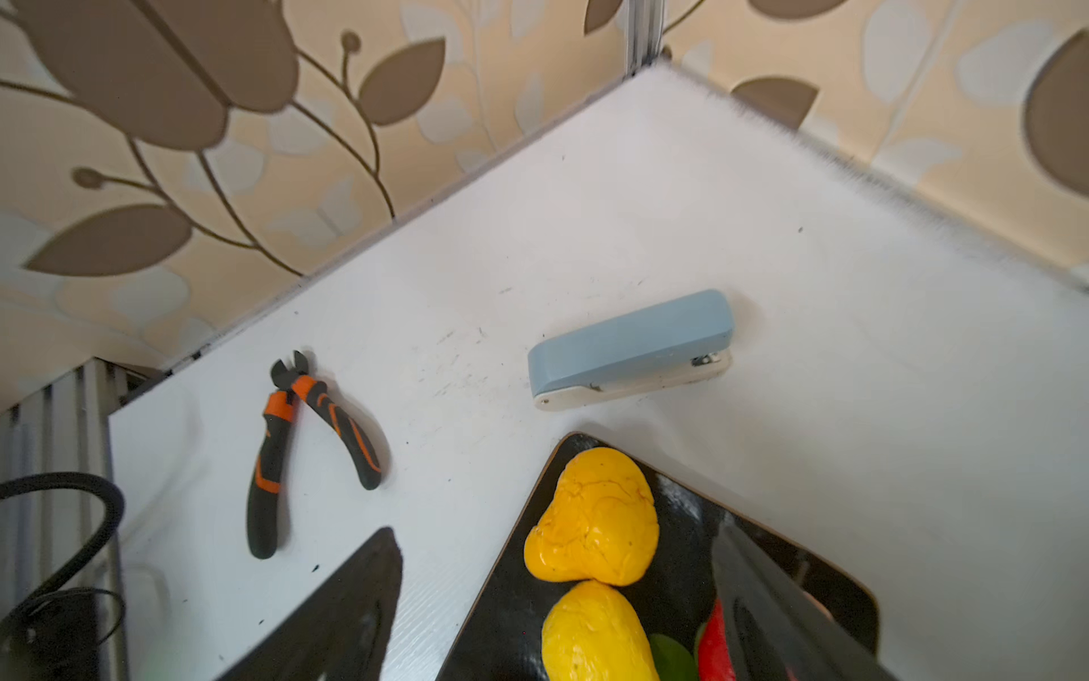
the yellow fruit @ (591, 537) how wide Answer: 6 centimetres.
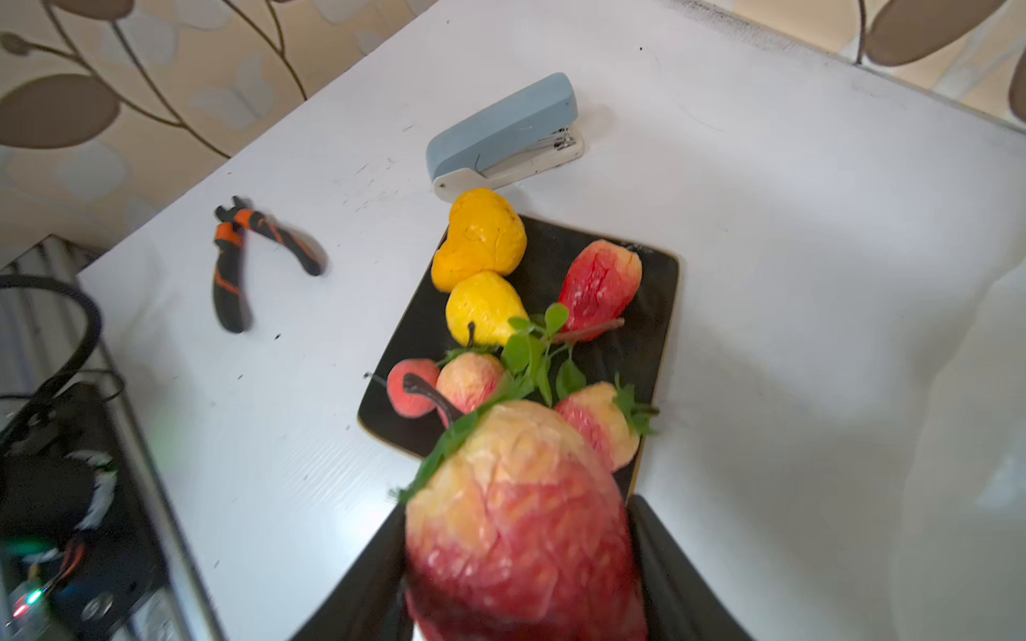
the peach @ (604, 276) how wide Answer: 5 centimetres.
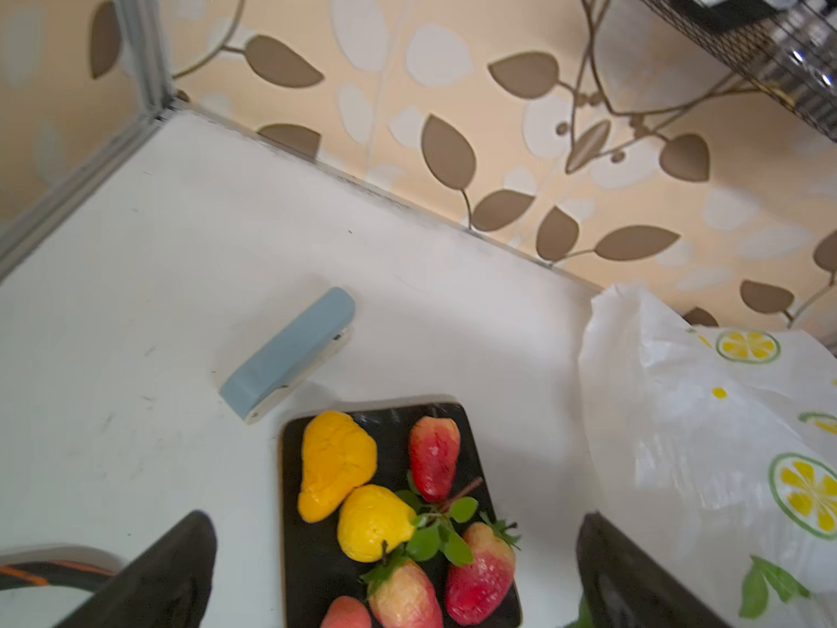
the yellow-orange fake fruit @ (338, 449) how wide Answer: 6 centimetres.
